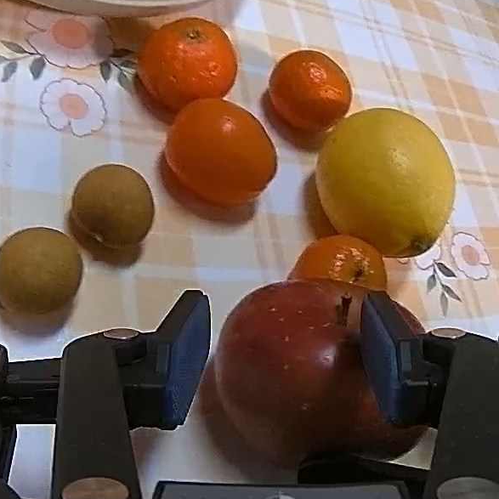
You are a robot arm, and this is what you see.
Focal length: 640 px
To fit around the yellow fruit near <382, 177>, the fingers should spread 5.6 cm.
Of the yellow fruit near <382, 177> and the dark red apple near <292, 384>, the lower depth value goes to the dark red apple.
